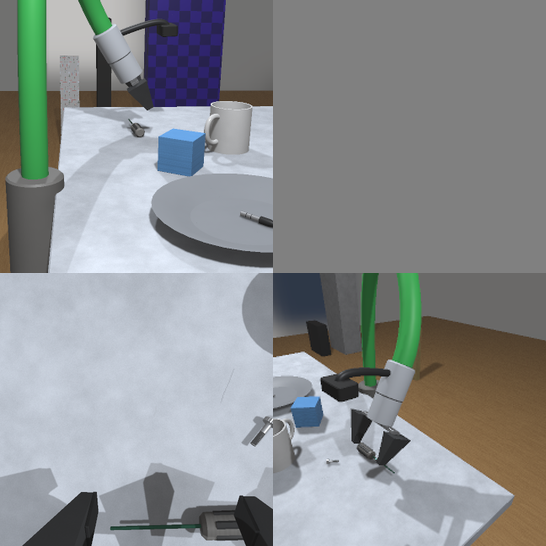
Prompt: Tell me if the screwdriver at [208, 526] is farther away than the point at [118, 416].
Options: Yes | No
Response: No

Prompt: Can you tell how far the point at [125, 423] is from the camera?
Options: 447 mm | 209 mm
Response: 209 mm

Prompt: the depth at the bolt at [265, 429]?
Options: 192 mm | 104 mm
Response: 192 mm

Prompt: Does the point at [238, 323] sit beyond the 390 mm mark from the camera?
Options: No | Yes
Response: No

Prompt: Depth reading at the point at [51, 441]?
Options: 103 mm | 436 mm | 211 mm
Response: 211 mm

Prompt: The bolt at [265, 429] and the screwdriver at [208, 526]: distance?
Options: 88 mm | 165 mm | 47 mm | 308 mm
Response: 88 mm

Prompt: What depth would a depth sensor at the camera report for the point at [124, 404]?
Options: 953 mm | 448 mm | 210 mm
Response: 210 mm

Prompt: Need depth of the point at [173, 426] from the camera.
Options: 387 mm | 206 mm | 58 mm | 109 mm
Response: 206 mm

